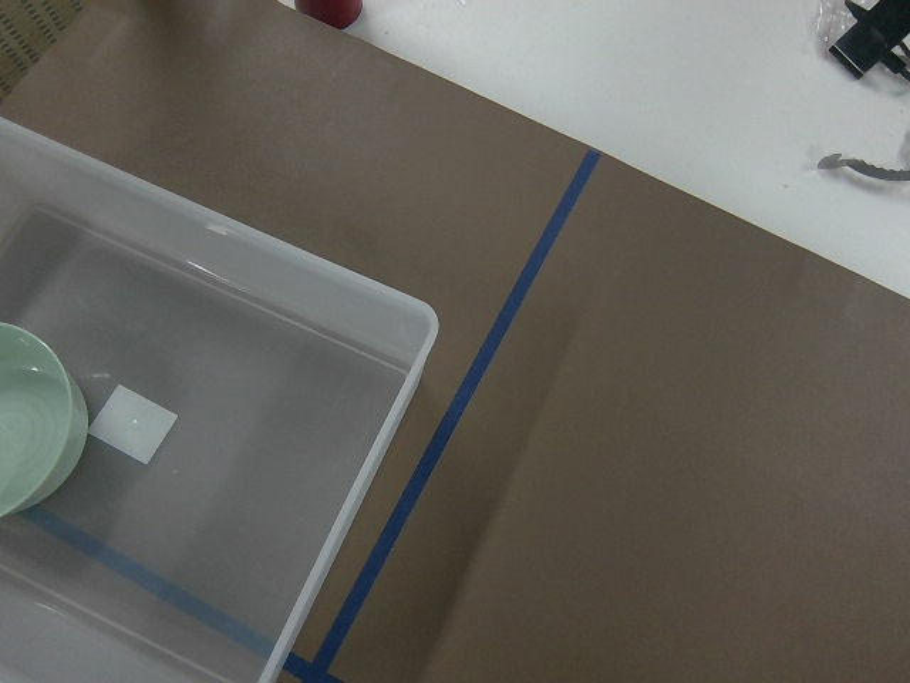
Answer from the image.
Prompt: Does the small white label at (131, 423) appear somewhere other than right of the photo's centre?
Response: yes

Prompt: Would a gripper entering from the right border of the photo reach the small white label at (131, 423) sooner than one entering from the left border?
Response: no

